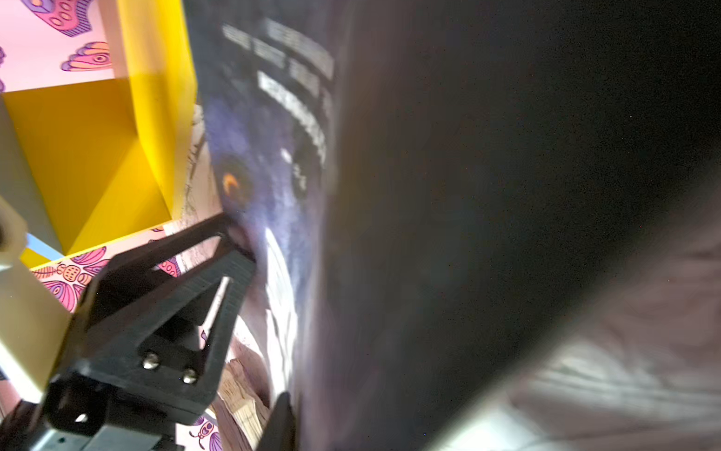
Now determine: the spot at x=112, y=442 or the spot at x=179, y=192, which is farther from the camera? the spot at x=179, y=192
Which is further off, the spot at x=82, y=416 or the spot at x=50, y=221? the spot at x=50, y=221
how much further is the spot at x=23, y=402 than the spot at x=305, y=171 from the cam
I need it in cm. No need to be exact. 5 centimetres
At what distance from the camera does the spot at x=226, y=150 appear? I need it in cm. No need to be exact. 13 centimetres
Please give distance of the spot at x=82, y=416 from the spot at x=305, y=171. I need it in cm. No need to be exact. 14 centimetres
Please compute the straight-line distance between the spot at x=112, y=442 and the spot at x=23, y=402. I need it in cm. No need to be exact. 7 centimetres
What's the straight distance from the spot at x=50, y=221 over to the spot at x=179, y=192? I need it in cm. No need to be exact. 16 centimetres
